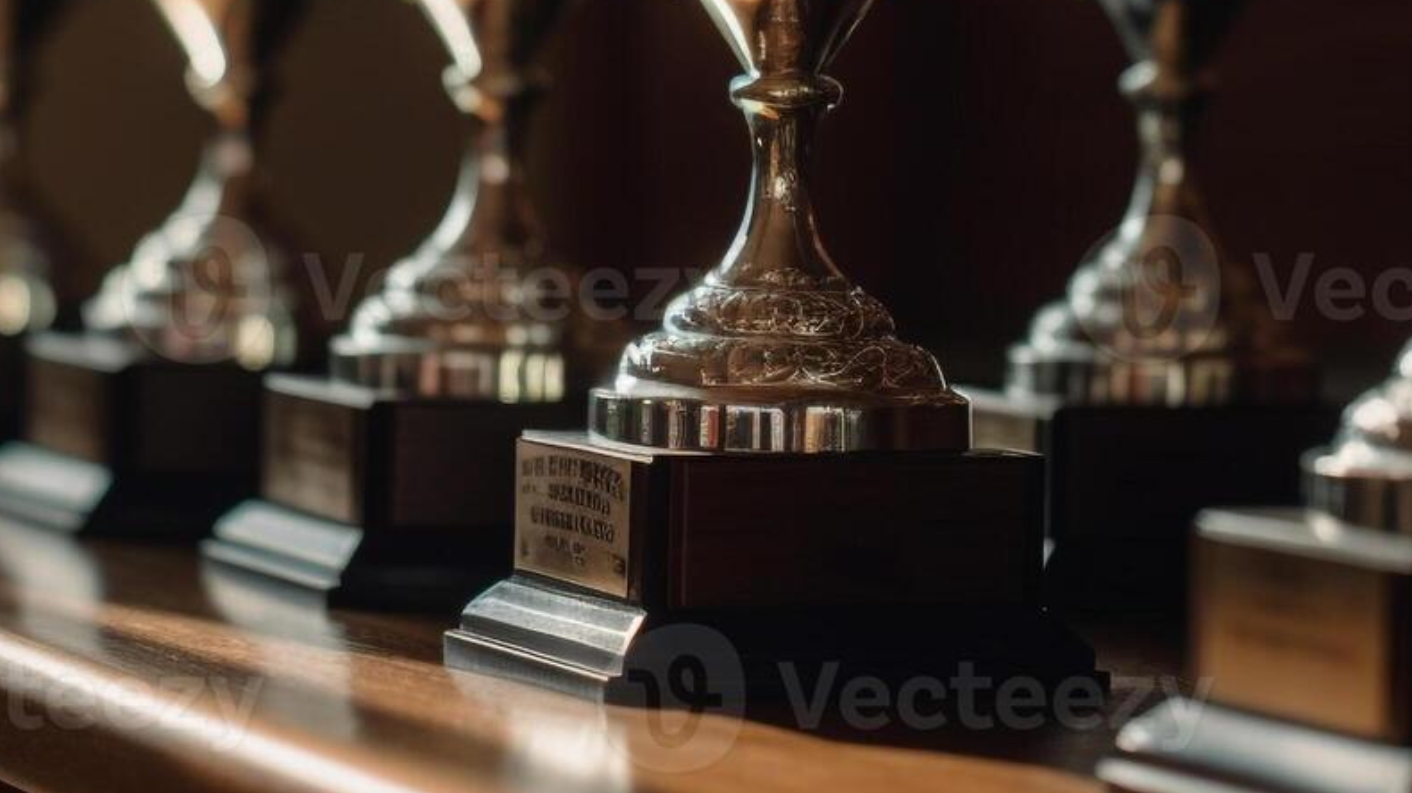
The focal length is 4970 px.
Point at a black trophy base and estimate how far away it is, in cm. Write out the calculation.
Location: (764, 574)
Opposite edges: (481, 593), (1039, 581)
Size in the image = √((1039 - 481)² + (593 - 581)²) = 558 px
Real size ≈ 12.3 cm
Depth = focal length × real size / size in the image = 4970 × 12.3 / 558 = 109.6 cm
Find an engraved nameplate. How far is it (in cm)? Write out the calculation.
Location: (1296, 640)
Opposite edges: (1196, 572), (1403, 726)
Size in the image = √((1403 - 1196)² + (726 - 572)²) = 258 px
Real size ≈ 5.0 cm
Depth = focal length × real size / size in the image = 4970 × 5.0 / 258 = 96.3 cm
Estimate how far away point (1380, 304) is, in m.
1.65
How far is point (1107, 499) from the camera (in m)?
1.21
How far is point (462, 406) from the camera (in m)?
1.27
